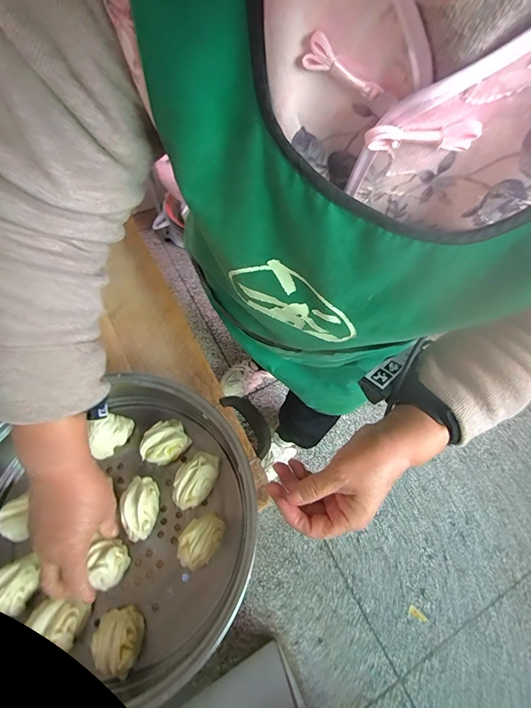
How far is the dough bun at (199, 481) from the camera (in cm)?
43.1
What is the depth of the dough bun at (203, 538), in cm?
40.1
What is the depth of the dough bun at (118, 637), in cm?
35.7
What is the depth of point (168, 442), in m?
0.43
